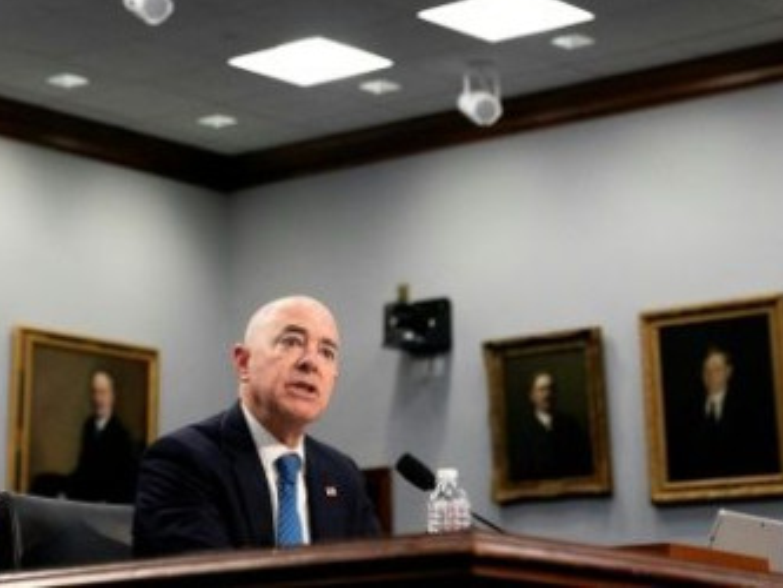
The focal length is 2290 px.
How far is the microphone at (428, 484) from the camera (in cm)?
580.9
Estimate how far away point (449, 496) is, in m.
5.102
